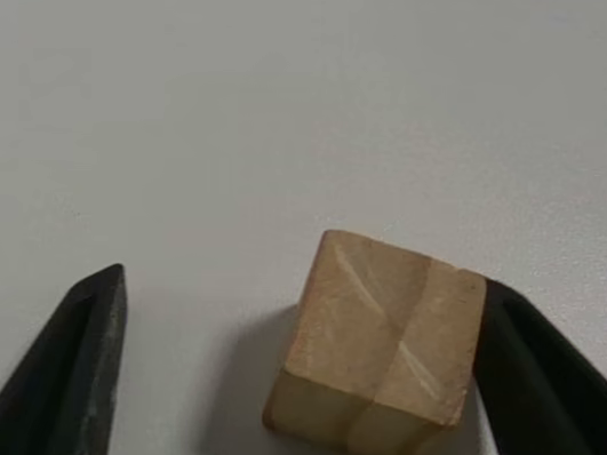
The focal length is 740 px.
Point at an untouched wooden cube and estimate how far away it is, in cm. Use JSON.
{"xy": [372, 385], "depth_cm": 10.1}
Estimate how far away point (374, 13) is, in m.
0.169
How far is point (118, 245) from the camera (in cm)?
13.9
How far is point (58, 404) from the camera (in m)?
0.098
